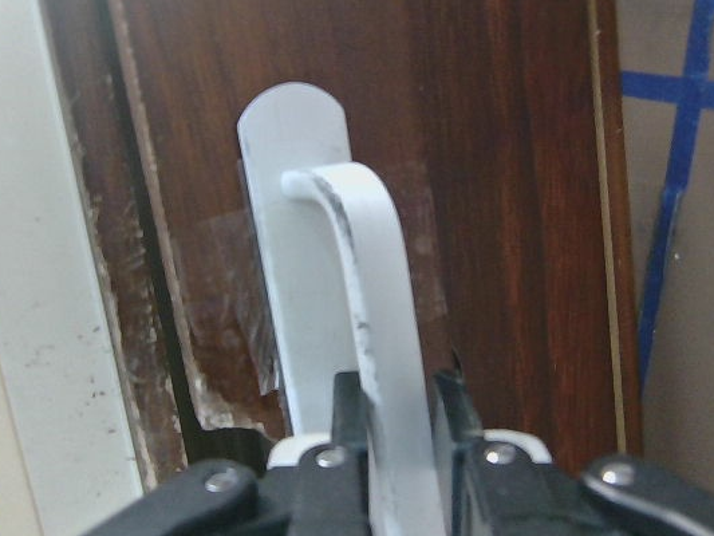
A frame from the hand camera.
Which object has the greater depth, the spot at pixel x=94, y=248 or the handle at pixel x=378, y=288?
spot at pixel x=94, y=248
